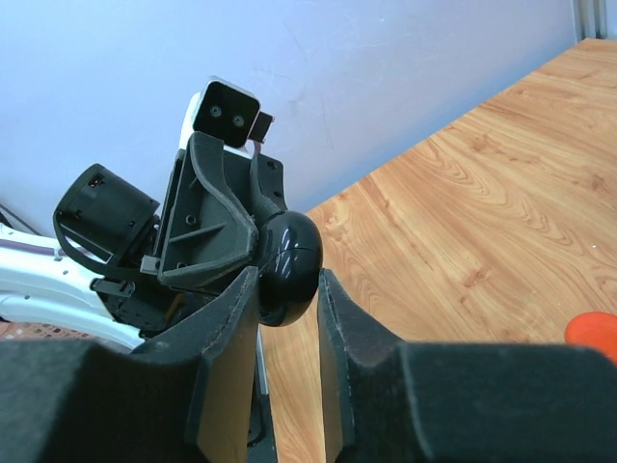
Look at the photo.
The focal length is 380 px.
Tell me how far into the scene the spot at (21, 93) sits, measured from the camera. Answer in centimeters. Approx. 54.0 centimetres.
How far is it from the spot at (580, 399) over to the spot at (21, 93), in centimeters? Approx. 70.4 centimetres.
How far is the spot at (236, 256) to the spot at (96, 121), in centimeters? Approx. 54.1 centimetres.
Which has the larger distance to the camera, the spot at (236, 256) or the spot at (185, 85)? The spot at (185, 85).
For this image, determine the depth of the spot at (487, 215). Answer in centimeters. Approx. 48.4 centimetres.
What distance is the spot at (96, 121) from the camera at, in centimeters? Approx. 58.2 centimetres.
